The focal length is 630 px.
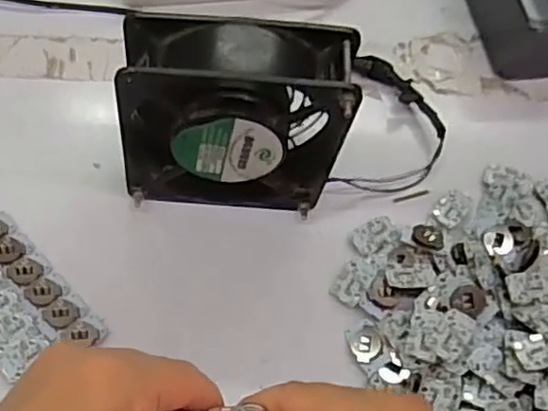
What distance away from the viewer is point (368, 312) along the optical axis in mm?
380

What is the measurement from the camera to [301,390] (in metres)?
0.255

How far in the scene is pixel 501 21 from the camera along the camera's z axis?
47.9 centimetres

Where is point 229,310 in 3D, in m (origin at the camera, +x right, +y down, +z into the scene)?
(-0.027, 0.064, 0.377)

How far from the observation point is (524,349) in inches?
13.95

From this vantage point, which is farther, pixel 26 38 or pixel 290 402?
pixel 26 38

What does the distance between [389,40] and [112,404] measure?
1.209ft

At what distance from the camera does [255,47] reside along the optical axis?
0.318 meters

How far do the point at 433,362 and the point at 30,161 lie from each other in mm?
276

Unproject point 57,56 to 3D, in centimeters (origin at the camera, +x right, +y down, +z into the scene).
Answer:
(-15.7, -10.7, 45.2)

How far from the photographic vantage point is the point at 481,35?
50.1 cm

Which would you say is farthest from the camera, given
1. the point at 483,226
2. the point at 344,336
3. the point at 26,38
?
the point at 26,38

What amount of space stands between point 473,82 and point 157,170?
240 mm

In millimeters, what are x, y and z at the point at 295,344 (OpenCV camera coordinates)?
(12, 82, 371)

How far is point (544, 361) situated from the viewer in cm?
35.1

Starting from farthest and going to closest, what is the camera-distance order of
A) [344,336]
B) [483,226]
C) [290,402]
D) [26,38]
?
[26,38]
[483,226]
[344,336]
[290,402]

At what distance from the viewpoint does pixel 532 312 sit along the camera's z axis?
1.233ft

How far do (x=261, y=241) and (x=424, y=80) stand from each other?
17.5 centimetres

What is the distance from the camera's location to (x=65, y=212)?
1.282ft

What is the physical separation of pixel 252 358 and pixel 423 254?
0.124 metres

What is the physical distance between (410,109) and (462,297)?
14.8 cm

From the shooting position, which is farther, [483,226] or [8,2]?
[8,2]
